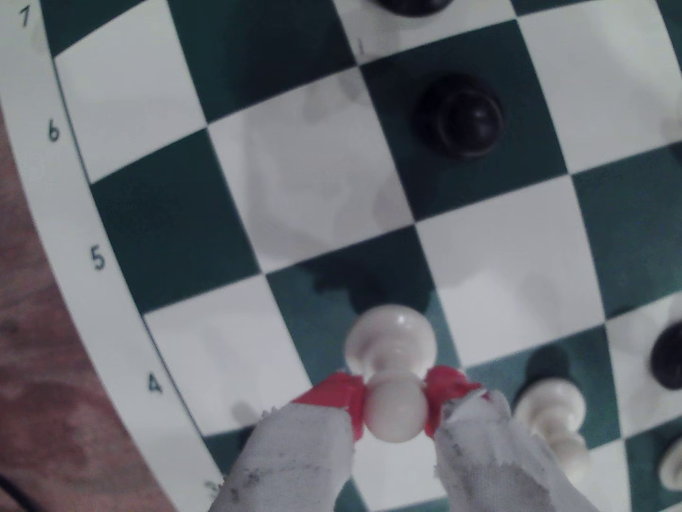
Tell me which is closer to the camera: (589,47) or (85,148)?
(589,47)

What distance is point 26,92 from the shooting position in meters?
0.14

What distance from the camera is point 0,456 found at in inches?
6.88

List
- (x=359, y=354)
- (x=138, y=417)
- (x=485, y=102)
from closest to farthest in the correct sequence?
(x=485, y=102) < (x=359, y=354) < (x=138, y=417)

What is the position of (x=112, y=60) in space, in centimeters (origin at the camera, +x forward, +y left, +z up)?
(13.0, 5.9, 5.0)

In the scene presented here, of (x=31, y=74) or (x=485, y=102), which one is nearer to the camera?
(x=485, y=102)

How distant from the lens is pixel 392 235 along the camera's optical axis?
13.3 cm

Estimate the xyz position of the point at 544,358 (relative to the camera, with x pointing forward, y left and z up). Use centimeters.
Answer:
(13.6, -5.0, -2.5)

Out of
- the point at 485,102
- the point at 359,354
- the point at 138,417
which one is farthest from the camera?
the point at 138,417

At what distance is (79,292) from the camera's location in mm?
148

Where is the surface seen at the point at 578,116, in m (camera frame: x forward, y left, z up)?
(0.120, -0.053, 0.032)

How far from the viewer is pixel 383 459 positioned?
0.15 metres

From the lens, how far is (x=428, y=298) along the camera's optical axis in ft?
0.44

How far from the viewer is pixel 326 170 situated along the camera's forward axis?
0.13m

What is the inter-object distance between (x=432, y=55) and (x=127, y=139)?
76 mm

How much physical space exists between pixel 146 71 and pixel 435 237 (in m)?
0.08

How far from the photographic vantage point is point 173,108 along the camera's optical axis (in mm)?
131

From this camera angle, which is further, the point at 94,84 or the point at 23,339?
the point at 23,339

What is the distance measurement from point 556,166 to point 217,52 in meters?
0.08

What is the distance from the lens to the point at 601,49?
11.5 centimetres

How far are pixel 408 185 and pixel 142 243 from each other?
0.07m

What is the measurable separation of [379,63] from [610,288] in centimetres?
7.6

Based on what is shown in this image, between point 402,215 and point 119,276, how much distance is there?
0.07 metres
